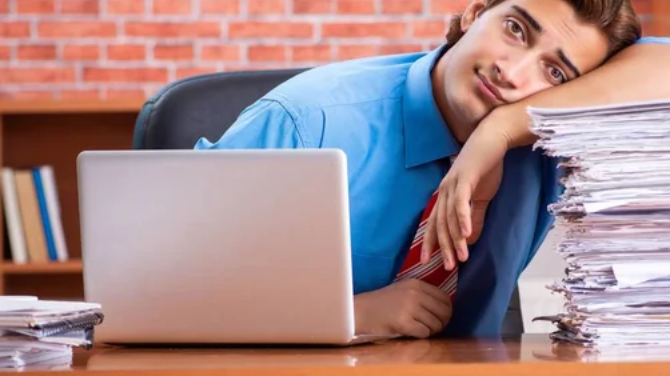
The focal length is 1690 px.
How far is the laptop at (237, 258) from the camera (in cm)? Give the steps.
Edge pixels: (80, 244), (350, 244)
Real size ≈ 29.3 cm
Size in the image = 350 - 80 = 270 px
Depth = focal length · real size / size in the image = 1690 · 29.3 / 270 = 183.4 cm
